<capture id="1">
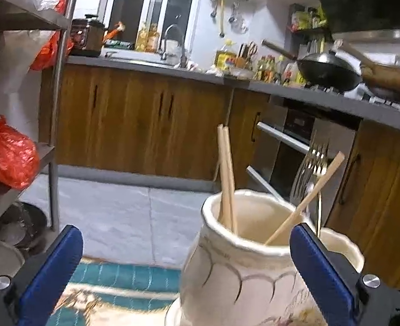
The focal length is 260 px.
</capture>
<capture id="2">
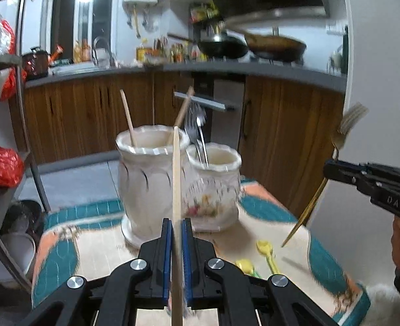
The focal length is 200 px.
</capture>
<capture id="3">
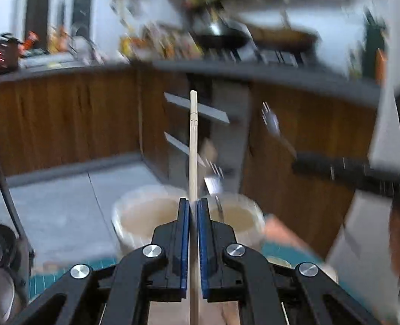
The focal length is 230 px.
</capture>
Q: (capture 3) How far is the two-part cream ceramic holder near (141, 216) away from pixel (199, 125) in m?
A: Approx. 0.802 m
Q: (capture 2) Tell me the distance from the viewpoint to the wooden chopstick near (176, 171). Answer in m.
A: Approx. 0.152 m
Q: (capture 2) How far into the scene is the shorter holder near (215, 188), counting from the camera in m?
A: Approx. 0.257 m
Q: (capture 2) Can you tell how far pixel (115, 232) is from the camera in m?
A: Approx. 0.278 m
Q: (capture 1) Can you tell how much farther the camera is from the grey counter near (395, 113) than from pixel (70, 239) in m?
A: Approx. 0.359 m
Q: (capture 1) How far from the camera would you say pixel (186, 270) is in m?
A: Approx. 0.184 m
